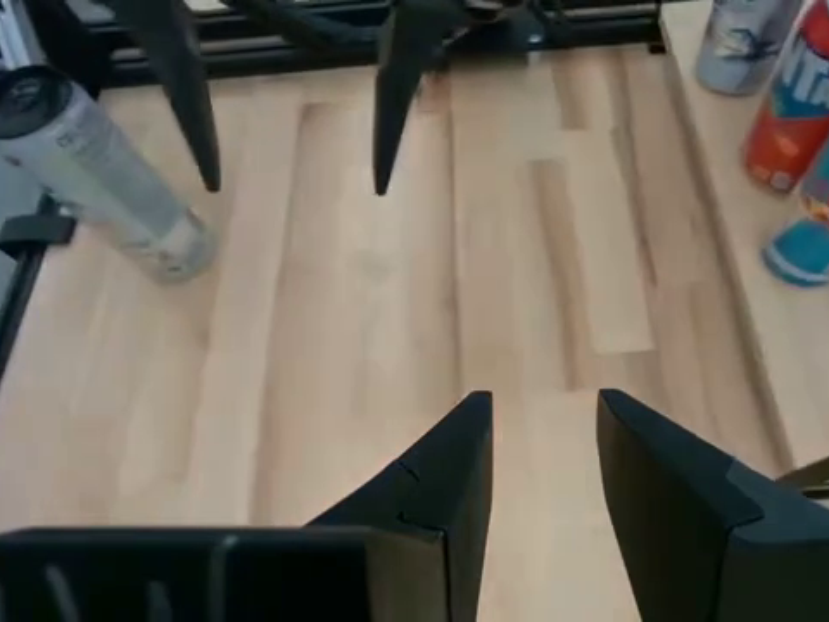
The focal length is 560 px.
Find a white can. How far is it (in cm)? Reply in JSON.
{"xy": [37, 114], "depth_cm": 30.1}
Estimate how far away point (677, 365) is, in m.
0.383
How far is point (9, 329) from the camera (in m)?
0.420
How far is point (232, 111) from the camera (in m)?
0.508
